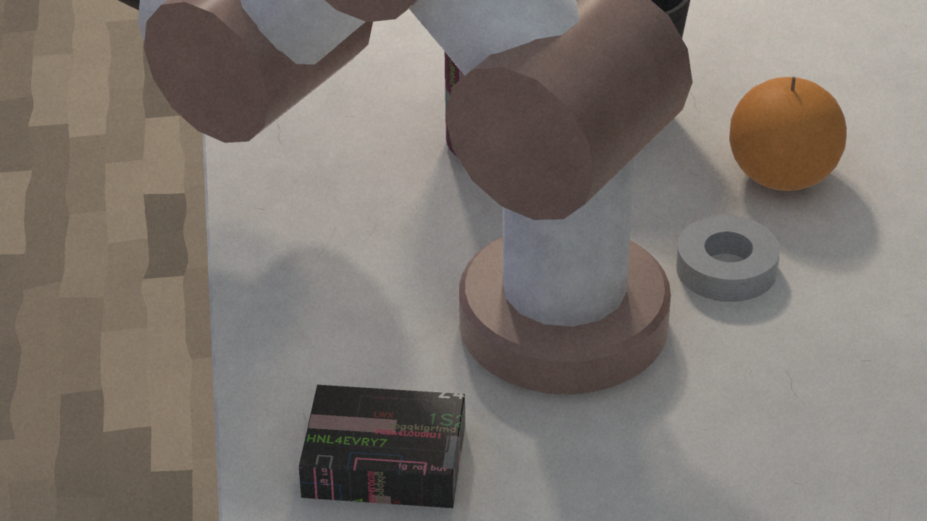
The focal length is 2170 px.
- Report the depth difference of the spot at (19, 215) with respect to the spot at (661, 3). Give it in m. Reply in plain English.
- The gap is 1.01 metres.
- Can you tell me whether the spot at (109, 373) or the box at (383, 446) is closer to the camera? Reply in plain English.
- Going with the box at (383, 446).
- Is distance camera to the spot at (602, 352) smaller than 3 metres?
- Yes.
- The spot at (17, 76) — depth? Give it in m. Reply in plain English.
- Roughly 2.78 metres from the viewpoint.
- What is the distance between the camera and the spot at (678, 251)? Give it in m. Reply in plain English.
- About 1.43 metres.
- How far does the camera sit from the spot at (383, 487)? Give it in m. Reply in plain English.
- Depth: 1.27 metres.
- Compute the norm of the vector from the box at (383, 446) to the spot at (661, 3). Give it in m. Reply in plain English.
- Close to 0.44 metres.
